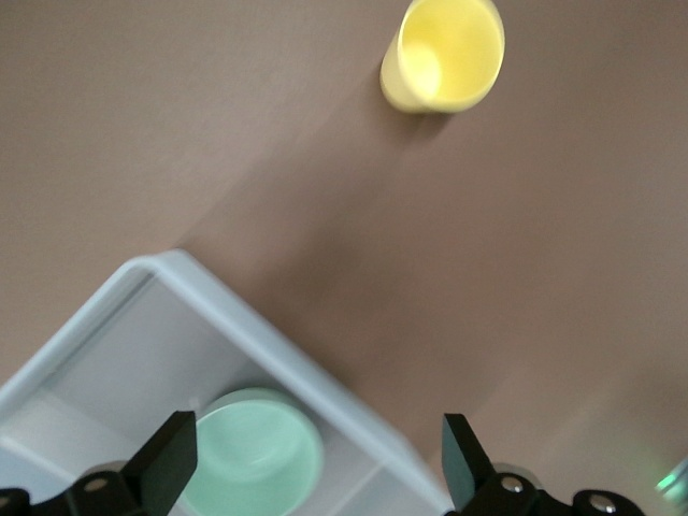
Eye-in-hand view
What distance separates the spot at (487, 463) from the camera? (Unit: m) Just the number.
0.116

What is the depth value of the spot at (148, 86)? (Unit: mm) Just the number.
316

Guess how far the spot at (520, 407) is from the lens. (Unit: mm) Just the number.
456

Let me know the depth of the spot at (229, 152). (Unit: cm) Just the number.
33.8

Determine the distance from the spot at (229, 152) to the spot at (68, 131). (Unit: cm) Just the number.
11.8

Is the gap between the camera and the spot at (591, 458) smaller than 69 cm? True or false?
True.

